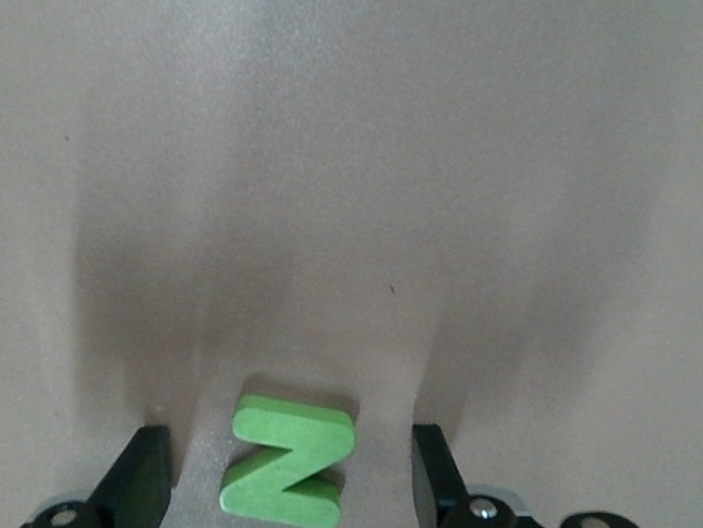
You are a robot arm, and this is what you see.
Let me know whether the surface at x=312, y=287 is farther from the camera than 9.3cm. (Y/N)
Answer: Y
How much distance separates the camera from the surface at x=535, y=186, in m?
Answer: 0.150m
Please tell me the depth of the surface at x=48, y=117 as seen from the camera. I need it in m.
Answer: 0.139m
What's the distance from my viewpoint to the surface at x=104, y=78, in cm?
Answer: 13.9cm
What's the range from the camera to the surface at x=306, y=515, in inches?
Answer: 6.1in
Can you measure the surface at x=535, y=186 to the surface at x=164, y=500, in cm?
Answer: 12.6cm
